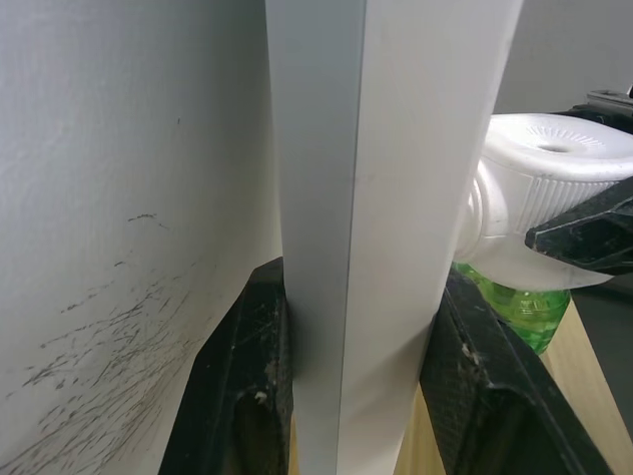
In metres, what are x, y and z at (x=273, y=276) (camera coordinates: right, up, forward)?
(-0.009, -0.008, 0.079)

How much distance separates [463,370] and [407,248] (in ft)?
0.071

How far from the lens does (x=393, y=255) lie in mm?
61

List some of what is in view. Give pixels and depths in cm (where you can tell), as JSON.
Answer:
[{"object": "green bottle", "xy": [519, 309]}, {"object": "wall", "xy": [118, 197], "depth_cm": 8.6}]

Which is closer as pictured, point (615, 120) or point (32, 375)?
point (32, 375)

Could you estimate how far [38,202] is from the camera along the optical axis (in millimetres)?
67

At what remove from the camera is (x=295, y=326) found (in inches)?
2.92

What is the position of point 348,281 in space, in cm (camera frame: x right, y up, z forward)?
(0.5, -0.7, 6.3)

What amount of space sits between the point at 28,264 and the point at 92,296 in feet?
0.061

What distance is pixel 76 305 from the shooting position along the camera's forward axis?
82mm

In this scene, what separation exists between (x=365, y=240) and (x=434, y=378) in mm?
34

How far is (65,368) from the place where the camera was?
0.271ft

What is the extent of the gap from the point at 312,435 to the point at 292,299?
4.4cm

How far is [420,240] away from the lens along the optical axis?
61 millimetres

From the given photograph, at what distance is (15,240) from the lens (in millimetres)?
65

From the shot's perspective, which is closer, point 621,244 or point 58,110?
point 58,110

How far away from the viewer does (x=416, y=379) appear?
3.25 inches

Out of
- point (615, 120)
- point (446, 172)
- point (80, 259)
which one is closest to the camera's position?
point (446, 172)
